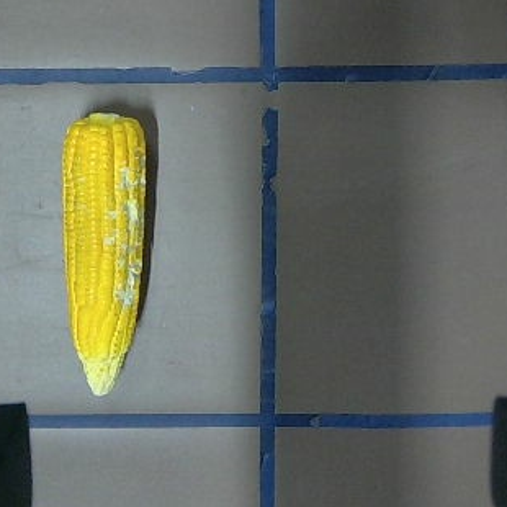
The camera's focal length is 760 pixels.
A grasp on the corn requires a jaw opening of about 4.7 cm.
